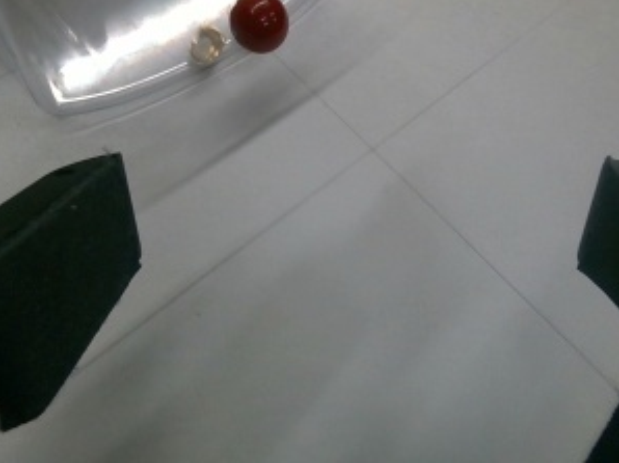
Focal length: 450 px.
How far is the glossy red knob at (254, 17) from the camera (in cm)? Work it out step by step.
Real size ≈ 1.6 cm
Opposite edges: (238, 0), (280, 43)
Size in pixels = √((280 - 238)² + (43 - 0)²) = 60 px
Depth = focal length × real size / size in pixels = 450 × 1.6 / 60 = 12.0 cm
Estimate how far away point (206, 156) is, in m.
0.14
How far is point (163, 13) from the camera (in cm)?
16.6
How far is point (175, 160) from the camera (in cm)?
14.1
